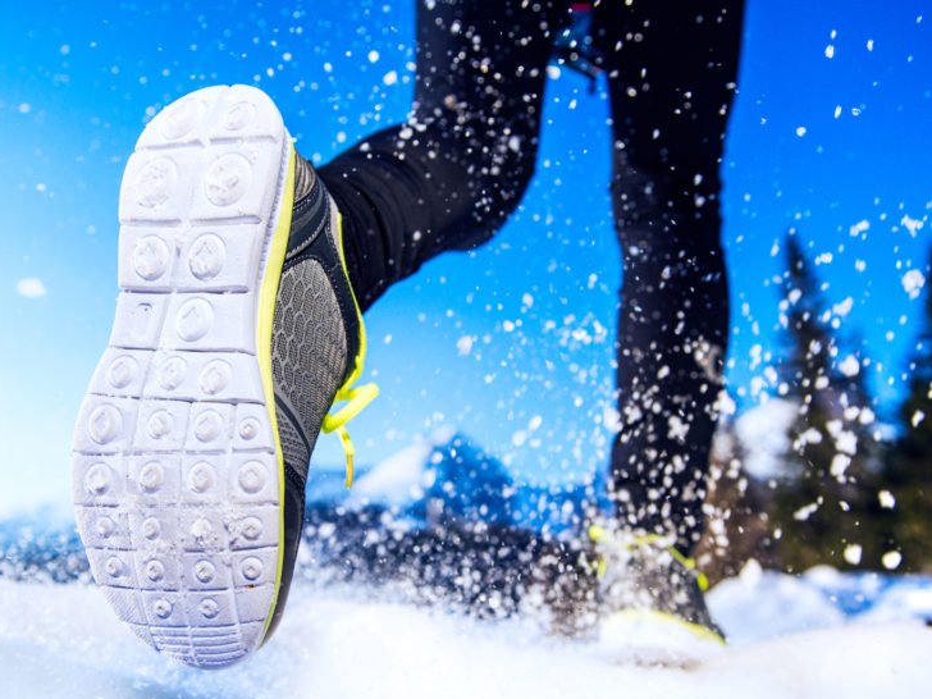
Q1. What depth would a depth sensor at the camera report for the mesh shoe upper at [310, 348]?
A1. around 44.6 cm

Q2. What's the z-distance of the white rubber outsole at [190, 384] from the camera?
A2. around 39.0 cm

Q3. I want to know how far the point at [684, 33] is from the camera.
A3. around 60.8 cm

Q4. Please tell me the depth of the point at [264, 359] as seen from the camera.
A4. around 40.0 cm

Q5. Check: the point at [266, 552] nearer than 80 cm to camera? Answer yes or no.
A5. yes

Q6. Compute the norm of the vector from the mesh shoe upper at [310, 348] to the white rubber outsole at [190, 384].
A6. around 7.4 cm

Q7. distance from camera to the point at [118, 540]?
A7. around 39.0 cm

